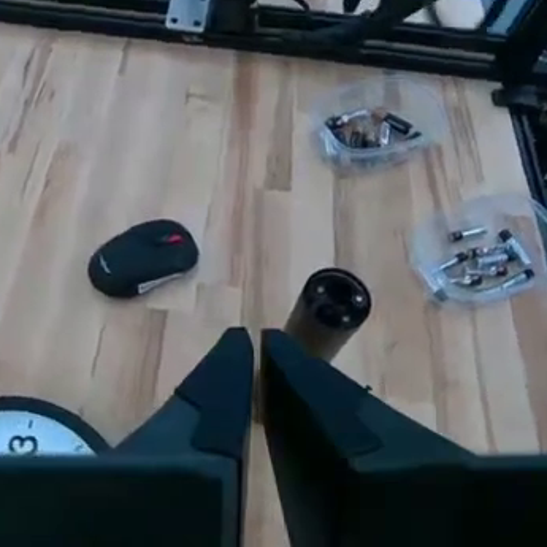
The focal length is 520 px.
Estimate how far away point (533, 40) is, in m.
0.67
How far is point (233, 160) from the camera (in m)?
0.61
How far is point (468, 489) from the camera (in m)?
0.04
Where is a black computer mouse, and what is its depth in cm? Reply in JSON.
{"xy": [149, 254], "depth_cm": 49.3}
